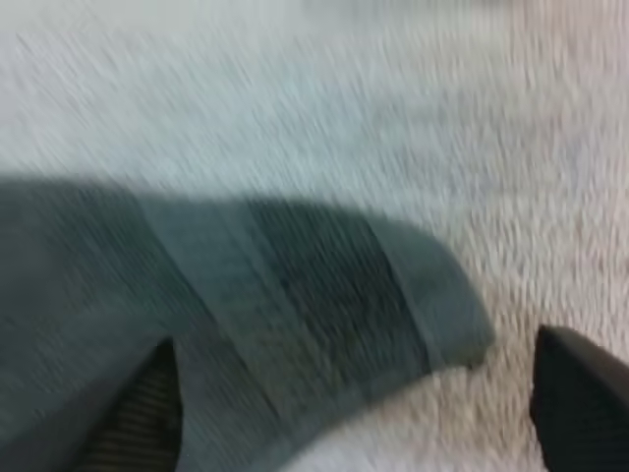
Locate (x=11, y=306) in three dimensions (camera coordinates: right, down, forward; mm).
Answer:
(-108, 21, 209)

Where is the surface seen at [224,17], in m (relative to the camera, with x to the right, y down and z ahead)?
(-0.033, -0.078, 0.207)

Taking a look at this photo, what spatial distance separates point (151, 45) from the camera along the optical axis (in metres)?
0.210

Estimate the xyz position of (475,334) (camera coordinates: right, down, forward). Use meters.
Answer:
(0.049, 0.029, 0.192)

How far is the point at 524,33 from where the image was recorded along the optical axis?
196mm

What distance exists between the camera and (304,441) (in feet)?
0.642

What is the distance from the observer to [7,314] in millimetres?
209

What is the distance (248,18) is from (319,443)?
14.5 cm

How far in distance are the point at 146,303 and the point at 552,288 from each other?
0.133m

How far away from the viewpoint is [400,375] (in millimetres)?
194

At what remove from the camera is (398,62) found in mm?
200

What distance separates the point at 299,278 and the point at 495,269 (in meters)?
0.064

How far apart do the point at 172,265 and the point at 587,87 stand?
0.484 feet

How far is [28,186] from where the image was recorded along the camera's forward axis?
0.212 meters

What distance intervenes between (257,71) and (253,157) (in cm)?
3.0

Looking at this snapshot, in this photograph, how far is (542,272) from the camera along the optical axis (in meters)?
0.191

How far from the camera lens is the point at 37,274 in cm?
20.9

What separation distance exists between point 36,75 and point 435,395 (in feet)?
0.578
